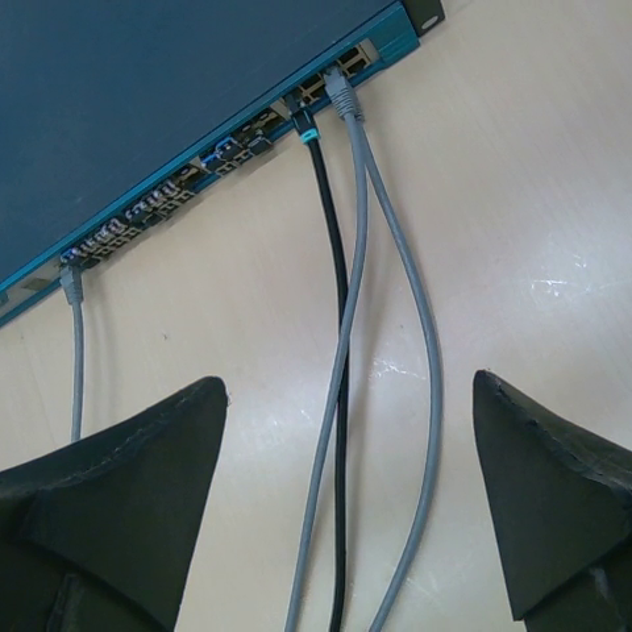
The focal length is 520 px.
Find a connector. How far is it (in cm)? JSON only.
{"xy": [341, 92], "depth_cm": 31.5}
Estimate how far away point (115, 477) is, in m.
0.084
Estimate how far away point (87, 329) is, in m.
0.410
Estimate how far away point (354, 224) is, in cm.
34.0
